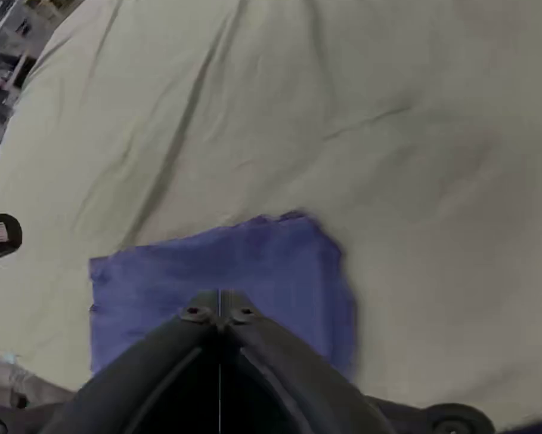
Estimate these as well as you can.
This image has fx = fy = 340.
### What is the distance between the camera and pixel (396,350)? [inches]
9.1

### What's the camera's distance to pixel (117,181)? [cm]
47.6

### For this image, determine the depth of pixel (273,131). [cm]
35.5

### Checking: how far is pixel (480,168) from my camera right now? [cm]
23.7

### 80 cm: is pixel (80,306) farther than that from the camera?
No.

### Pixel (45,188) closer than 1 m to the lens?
Yes.

